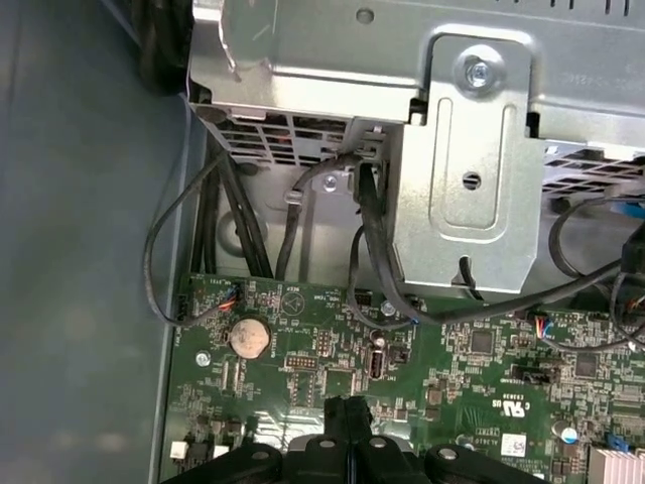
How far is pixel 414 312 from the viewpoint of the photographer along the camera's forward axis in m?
0.167

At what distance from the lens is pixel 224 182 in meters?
0.219

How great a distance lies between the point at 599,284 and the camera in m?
0.210

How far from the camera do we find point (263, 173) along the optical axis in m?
0.230

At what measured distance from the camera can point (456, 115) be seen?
5.19 inches

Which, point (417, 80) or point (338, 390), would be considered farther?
point (338, 390)

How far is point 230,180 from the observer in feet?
0.713

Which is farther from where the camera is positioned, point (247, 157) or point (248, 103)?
point (247, 157)

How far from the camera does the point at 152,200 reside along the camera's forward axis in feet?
0.563

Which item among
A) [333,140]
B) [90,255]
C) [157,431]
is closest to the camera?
[90,255]

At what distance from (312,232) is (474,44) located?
0.409 ft

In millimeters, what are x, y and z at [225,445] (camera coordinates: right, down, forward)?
(-49, 103, 206)

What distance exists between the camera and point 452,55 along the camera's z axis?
0.132 m

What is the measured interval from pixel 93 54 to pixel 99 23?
1.1cm

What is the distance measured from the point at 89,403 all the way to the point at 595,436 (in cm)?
24.4

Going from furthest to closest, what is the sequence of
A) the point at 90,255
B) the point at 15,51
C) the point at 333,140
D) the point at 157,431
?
the point at 157,431 → the point at 333,140 → the point at 90,255 → the point at 15,51

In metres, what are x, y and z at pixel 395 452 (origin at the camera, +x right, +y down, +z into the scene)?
(0.019, 0.052, 0.100)

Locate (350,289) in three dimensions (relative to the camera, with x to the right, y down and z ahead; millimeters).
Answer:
(15, 23, 207)

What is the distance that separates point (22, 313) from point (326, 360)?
0.142m

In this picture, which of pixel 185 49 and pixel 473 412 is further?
pixel 473 412

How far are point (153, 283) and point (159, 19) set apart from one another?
107 millimetres

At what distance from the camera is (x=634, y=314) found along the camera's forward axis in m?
0.209

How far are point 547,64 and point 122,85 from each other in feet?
0.477
